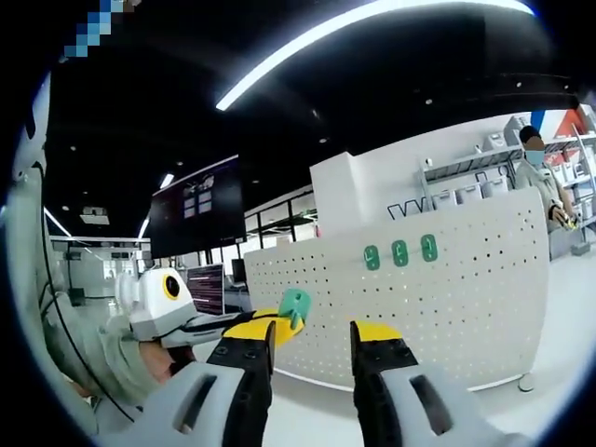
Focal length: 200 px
Checking point (310,59) against point (251,115), the farther from the camera turns out to be point (251,115).
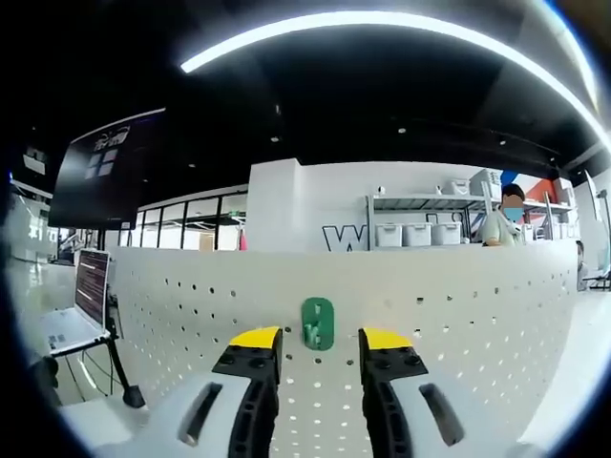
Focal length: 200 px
Checking point (471,320) against point (333,95), the farther from the camera turns out to be point (333,95).
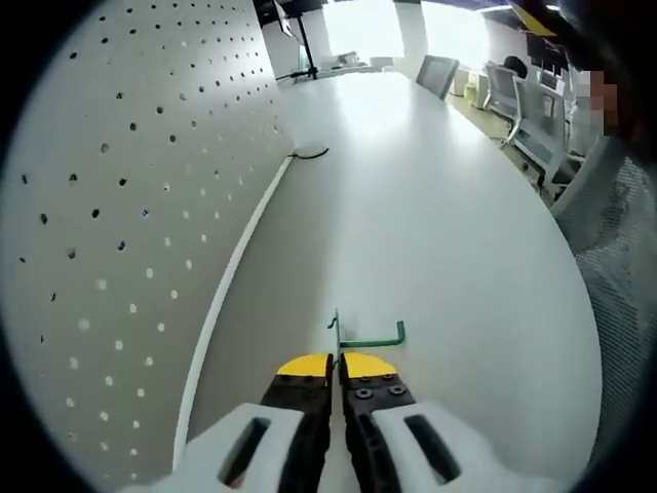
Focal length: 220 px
Checking point (165,190) against point (491,285), the farther from the camera turns out to be point (491,285).
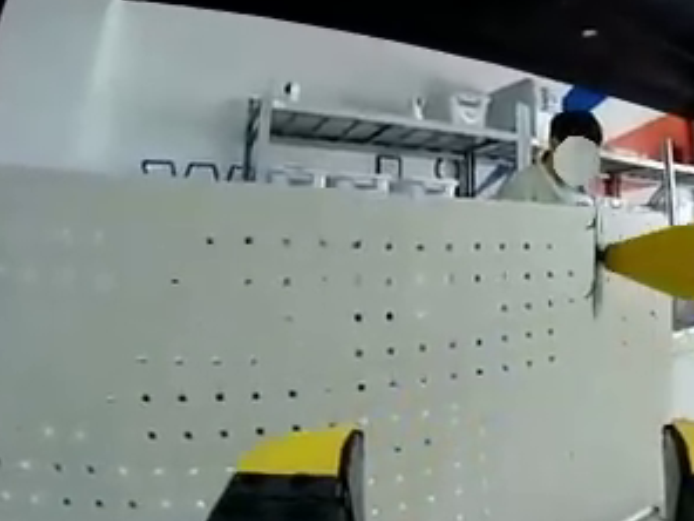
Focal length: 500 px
Checking point (235,15) against point (561,80), the farther from the camera turns out to be point (561,80).
